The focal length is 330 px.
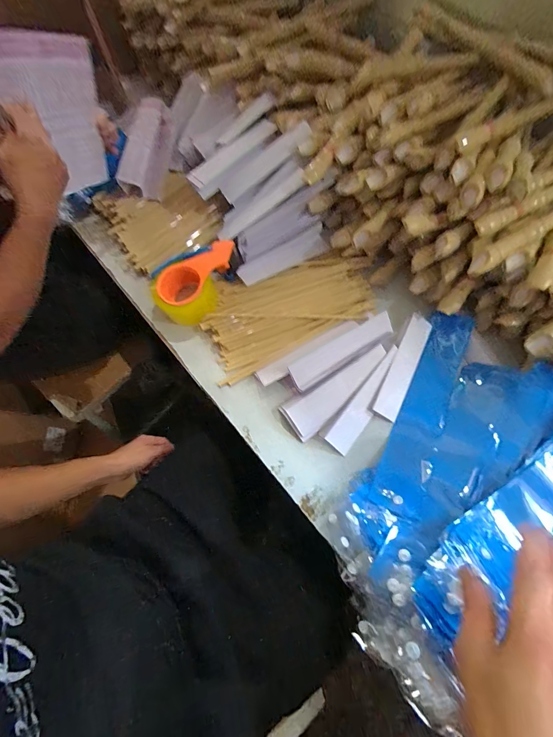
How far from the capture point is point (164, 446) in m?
0.618

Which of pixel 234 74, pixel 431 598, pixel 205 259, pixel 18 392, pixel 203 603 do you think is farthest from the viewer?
pixel 18 392

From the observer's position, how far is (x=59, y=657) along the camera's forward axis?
1.141 ft

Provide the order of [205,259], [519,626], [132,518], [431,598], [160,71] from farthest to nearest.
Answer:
[160,71] → [205,259] → [132,518] → [431,598] → [519,626]

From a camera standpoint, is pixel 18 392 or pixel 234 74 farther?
pixel 18 392

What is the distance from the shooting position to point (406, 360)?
0.535m

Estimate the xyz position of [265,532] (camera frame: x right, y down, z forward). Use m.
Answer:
(-0.017, 0.250, 0.501)

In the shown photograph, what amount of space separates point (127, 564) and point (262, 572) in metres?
0.180

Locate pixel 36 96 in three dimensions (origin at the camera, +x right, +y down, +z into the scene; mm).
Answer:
(-339, -385, 465)

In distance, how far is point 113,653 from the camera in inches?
14.48

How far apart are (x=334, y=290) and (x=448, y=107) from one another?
33.4cm

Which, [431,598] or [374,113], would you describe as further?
[374,113]

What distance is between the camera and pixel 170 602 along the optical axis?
16.58 inches

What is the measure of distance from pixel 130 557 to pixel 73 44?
0.746 meters

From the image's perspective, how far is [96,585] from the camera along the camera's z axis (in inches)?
15.78

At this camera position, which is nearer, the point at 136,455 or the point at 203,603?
the point at 203,603

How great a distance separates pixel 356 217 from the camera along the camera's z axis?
25.00 inches

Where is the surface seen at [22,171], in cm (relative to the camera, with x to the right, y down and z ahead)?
(-33.9, -26.4, 44.0)

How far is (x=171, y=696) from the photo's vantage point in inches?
14.20

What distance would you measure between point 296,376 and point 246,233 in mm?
276

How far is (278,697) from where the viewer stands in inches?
14.90

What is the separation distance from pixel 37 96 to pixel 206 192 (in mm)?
266

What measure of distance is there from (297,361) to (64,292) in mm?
599
